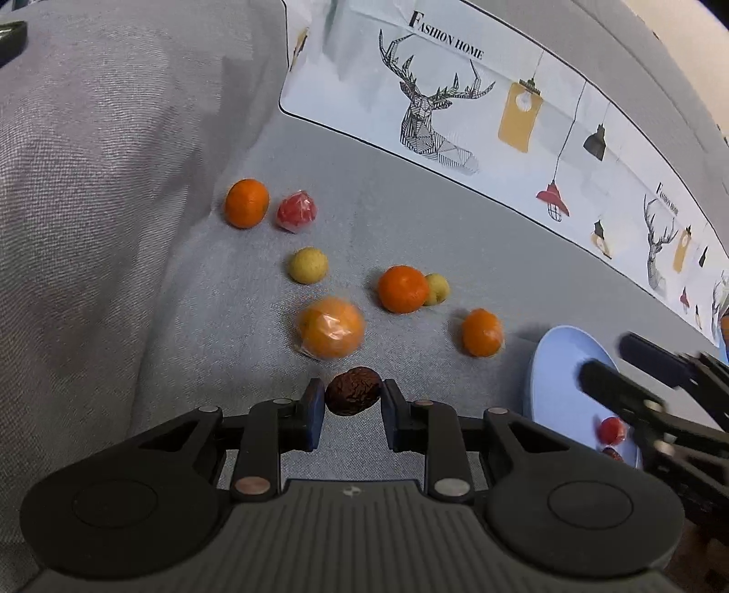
**Question:** What is the depth value of the red fruit at (x=610, y=430)? Report lengths in m. Number only.
**Answer:** 0.257

**Question:** What is the depth value of the dark wrinkly date at (x=353, y=392)? Report lengths in m. Number only.
**Answer:** 0.145

**Question:** What is the depth value of the blue plate at (x=552, y=368)? Report lengths in m. Number only.
**Answer:** 0.286

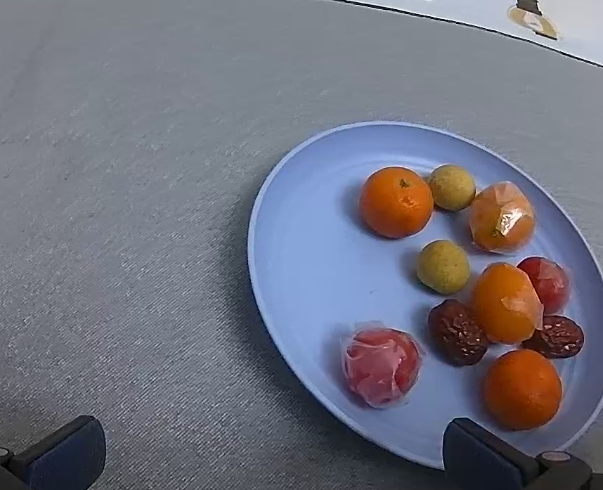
**Question:** What is the depth value of the light blue plate at (x=315, y=262)? Report lengths in m. Number only.
**Answer:** 0.251

**Question:** What is the depth value of pixel (x=332, y=143)? Report lengths in m. Number only.
**Answer:** 0.277

**Question:** What is the depth value of the grey cloth at (x=48, y=220)? Report lengths in m. Number only.
**Answer:** 0.241

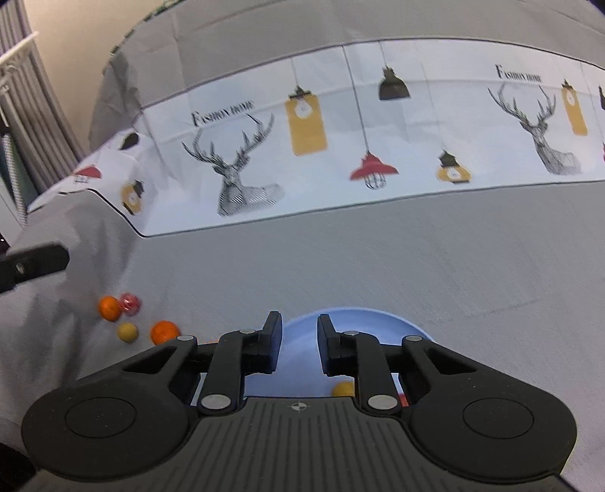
**Question:** What is the depth value of the red fruit at (x=129, y=304)? Report lengths in m. Number only.
**Answer:** 0.349

**Question:** What is the depth value of the yellow fruit at (x=343, y=388)? Report lengths in m. Number only.
**Answer:** 0.213

**Question:** What is the depth value of the grey bedspread at (x=378, y=265)? Report lengths in m. Number only.
**Answer:** 0.327

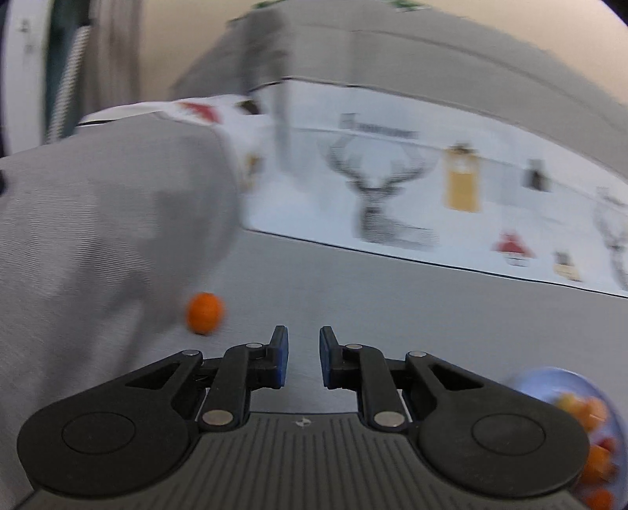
**Question:** What is the depth value of the raised grey cloth mound at (x=98, y=235)? Report lengths in m. Number only.
**Answer:** 0.146

**Question:** What is the depth value of pixel (x=408, y=306)? Report lengths in m. Number only.
**Answer:** 0.305

**Question:** What is the depth value of pixel (x=164, y=130)? Report lengths in m. Number only.
**Answer:** 0.248

